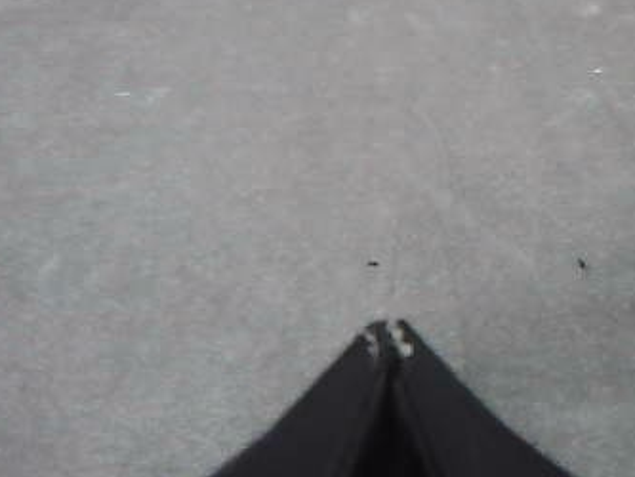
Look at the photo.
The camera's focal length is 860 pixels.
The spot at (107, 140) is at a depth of 15.0 in.
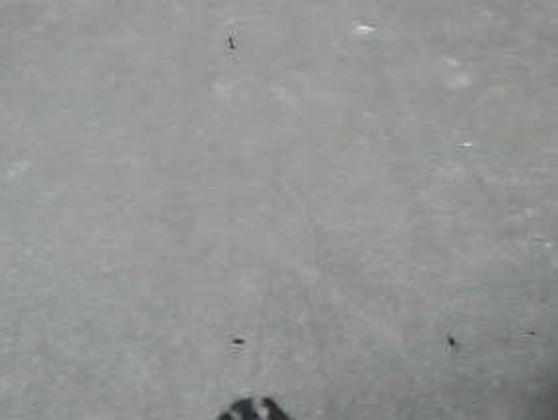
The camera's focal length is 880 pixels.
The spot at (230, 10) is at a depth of 21.7 in.
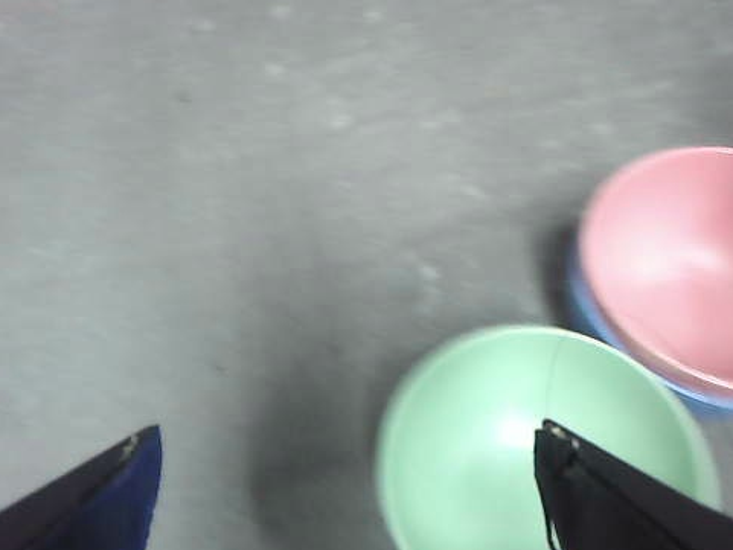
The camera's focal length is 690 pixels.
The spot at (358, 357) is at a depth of 17.0 in.
